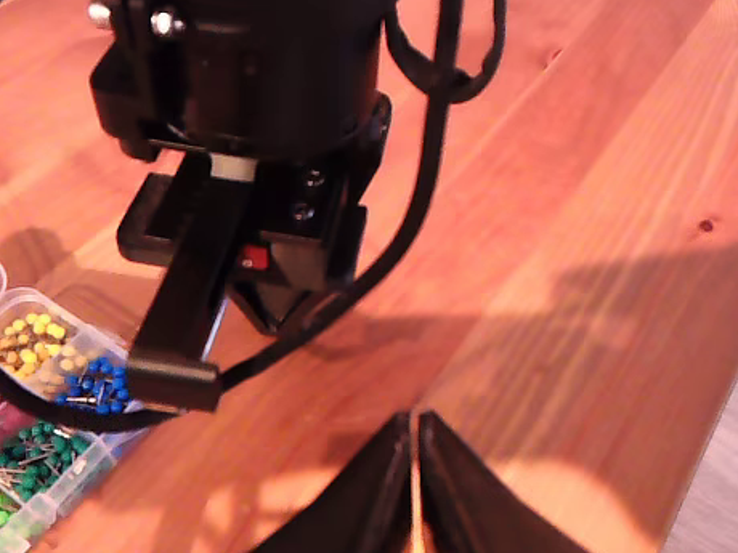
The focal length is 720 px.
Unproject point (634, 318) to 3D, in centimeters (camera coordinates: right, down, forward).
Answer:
(9.9, 1.6, 26.9)

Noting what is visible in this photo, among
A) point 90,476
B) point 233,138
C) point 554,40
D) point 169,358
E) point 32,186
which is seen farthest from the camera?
point 554,40

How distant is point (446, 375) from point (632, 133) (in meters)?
0.15

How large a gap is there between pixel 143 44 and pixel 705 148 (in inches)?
10.38

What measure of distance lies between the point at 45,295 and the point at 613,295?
20.9 cm

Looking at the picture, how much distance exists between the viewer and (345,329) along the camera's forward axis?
0.858ft

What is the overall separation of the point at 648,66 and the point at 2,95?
0.30m

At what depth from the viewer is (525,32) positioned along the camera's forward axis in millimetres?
364

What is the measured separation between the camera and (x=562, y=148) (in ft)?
1.04

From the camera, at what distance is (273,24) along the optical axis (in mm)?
141

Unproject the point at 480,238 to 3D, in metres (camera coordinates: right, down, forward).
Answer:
(0.045, -0.015, 0.288)

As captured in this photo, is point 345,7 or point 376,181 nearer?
point 345,7

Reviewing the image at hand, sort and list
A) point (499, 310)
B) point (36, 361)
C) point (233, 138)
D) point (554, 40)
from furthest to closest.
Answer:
point (554, 40) > point (499, 310) > point (36, 361) > point (233, 138)

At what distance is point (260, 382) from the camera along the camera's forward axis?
24.8cm

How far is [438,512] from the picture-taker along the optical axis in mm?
101

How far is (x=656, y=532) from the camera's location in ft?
0.73

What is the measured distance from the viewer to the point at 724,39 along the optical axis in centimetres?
36.7

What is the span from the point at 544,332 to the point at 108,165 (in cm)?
18.8

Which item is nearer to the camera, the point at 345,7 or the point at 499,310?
the point at 345,7

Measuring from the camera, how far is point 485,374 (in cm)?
25.3

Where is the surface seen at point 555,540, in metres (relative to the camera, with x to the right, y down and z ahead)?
(0.022, 0.031, 0.085)

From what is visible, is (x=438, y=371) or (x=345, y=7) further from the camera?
(x=438, y=371)

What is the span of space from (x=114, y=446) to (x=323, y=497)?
144mm
